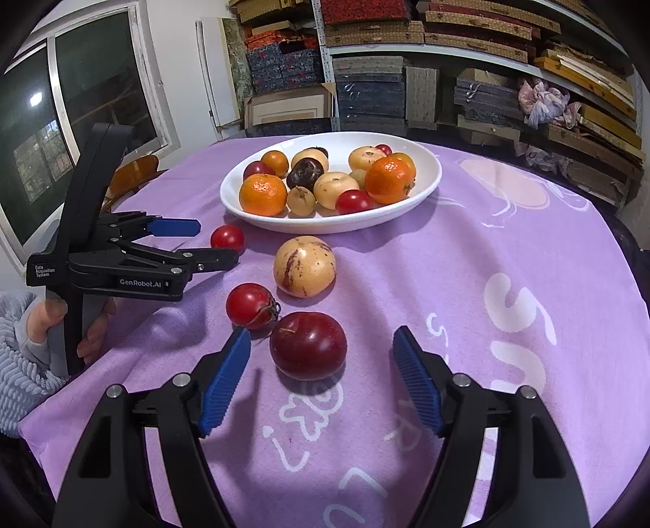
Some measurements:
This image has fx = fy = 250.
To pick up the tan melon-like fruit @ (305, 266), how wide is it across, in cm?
4.4 centimeters.
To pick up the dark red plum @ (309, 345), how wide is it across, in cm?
4.0 centimeters.
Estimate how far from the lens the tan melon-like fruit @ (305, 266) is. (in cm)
16.5 centimeters.
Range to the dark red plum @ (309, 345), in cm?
11.5 centimeters.
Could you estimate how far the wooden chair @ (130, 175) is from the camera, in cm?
82.2 centimeters.
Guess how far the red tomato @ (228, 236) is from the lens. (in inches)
8.3 inches.
